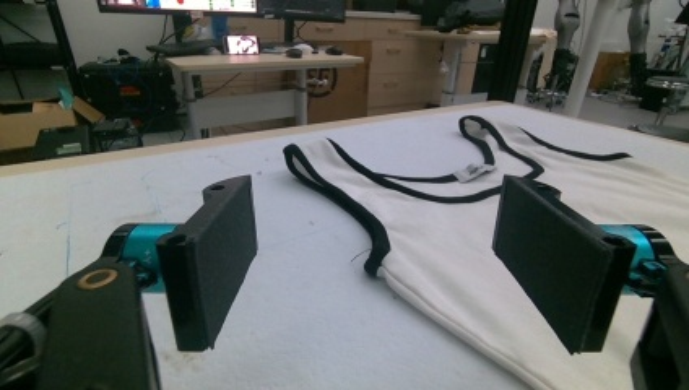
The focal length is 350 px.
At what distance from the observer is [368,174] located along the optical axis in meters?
0.33

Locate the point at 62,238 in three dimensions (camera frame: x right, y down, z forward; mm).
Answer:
(-180, 27, 223)

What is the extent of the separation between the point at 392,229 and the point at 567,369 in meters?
0.13

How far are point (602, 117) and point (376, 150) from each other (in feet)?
10.79

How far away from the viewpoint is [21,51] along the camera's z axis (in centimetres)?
195.6

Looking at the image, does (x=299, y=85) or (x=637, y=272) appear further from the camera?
(x=299, y=85)

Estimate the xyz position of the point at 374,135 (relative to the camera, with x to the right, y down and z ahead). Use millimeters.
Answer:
(37, -74, 443)

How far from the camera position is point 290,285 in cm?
19.4

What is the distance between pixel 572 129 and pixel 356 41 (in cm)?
208.6

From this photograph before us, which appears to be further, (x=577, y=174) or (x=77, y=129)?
(x=77, y=129)

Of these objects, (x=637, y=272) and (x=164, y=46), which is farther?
(x=164, y=46)

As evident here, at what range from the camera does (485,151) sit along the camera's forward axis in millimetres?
398

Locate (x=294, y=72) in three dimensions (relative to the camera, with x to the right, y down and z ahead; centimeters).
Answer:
(-29.1, -71.7, 205.6)

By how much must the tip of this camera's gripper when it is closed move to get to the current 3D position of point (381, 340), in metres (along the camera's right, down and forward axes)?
(0.007, 0.060, 0.050)

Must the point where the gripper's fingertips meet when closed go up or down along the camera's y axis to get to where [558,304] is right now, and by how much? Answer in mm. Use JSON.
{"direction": "down", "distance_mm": 17}

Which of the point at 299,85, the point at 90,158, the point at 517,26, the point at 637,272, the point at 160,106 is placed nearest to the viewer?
the point at 637,272

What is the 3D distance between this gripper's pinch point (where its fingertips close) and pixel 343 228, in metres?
0.14

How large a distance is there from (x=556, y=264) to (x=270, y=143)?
1.173 ft

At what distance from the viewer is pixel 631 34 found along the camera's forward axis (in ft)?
6.34

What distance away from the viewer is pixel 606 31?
1898 mm

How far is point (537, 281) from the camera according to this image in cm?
8.6

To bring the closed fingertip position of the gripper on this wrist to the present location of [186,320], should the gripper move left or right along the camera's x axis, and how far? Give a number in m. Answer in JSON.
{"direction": "left", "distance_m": 0.041}

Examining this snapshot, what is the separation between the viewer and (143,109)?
2193mm

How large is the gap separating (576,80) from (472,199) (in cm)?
219.1

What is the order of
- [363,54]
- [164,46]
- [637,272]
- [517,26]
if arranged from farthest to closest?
1. [363,54]
2. [164,46]
3. [517,26]
4. [637,272]

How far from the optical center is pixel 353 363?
0.15 meters
